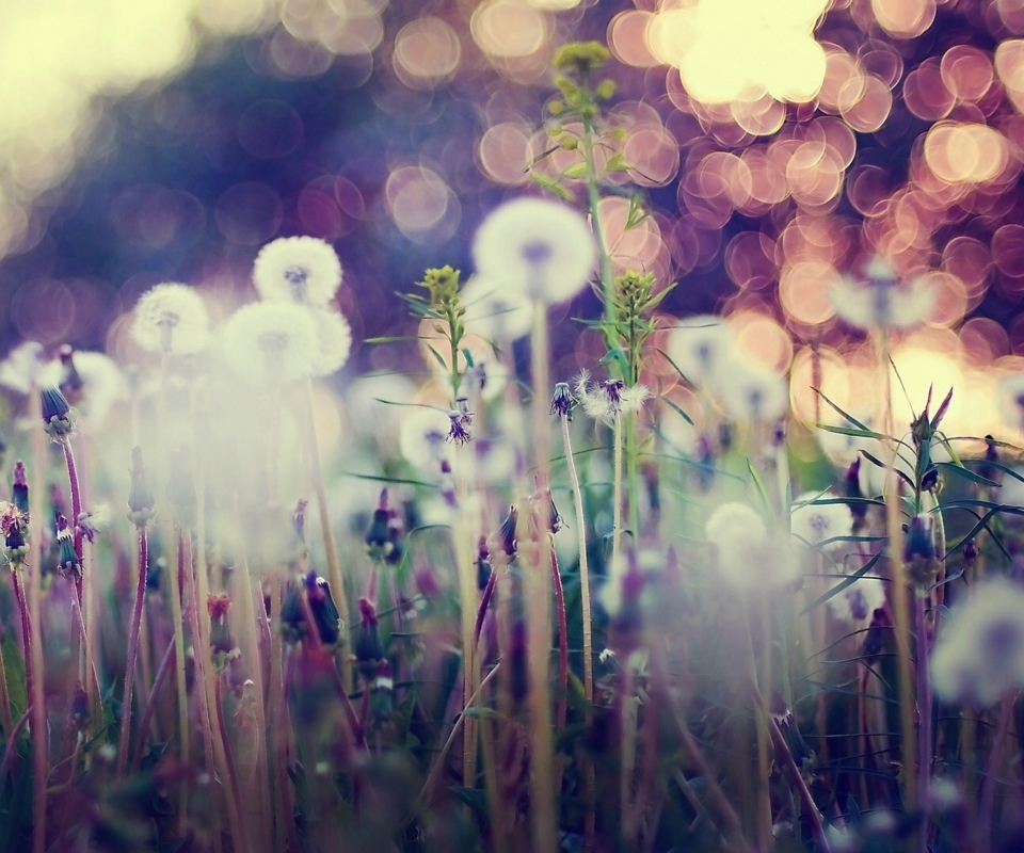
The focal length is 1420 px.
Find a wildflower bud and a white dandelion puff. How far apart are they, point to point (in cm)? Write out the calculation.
Wildflower bud: pixel (368, 641), depth ≈ 51.9 cm
White dandelion puff: pixel (537, 248), depth ≈ 55.1 cm
Gap across the image ≈ 16.1 cm
Depth gap = 55.1 - 51.9 = 3.2 cm
Total distance = √(gap across the image² + depth gap²) = √(16.1² + 3.2²) = 16.4 cm
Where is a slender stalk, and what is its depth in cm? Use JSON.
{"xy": [586, 629], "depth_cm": 52.8}
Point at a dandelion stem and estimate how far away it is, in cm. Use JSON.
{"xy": [132, 649], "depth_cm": 53.7}
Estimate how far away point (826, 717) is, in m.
0.612
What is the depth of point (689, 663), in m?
0.570
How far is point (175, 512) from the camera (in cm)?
53.6
